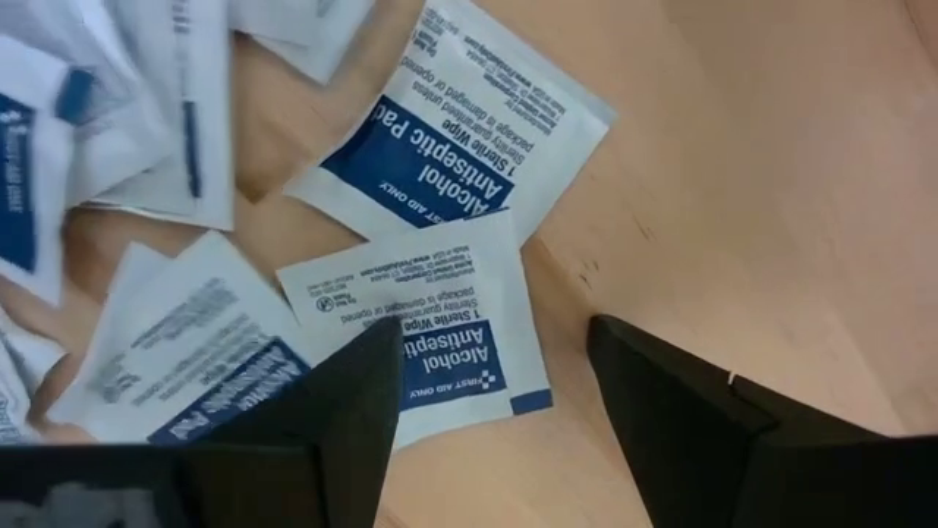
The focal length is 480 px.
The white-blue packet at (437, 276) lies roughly 3.0cm from the fingertips.
